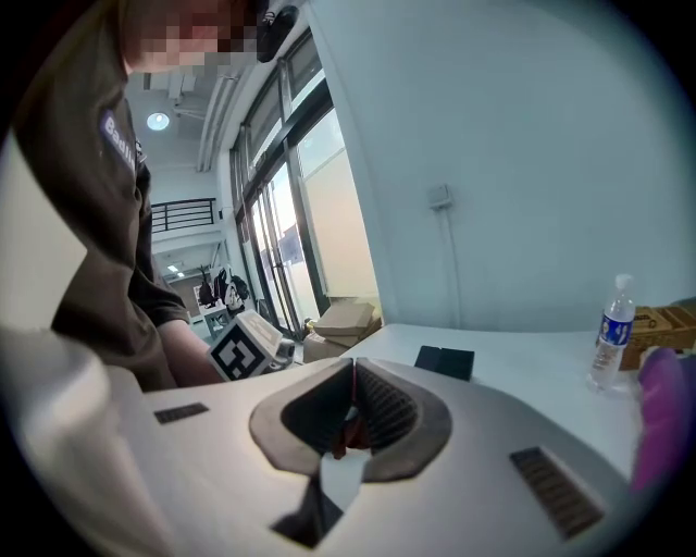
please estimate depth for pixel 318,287 166.3 cm.
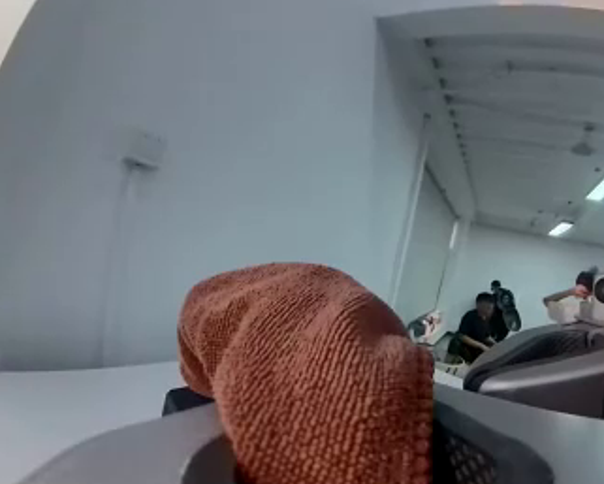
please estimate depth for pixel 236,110 81.6 cm.
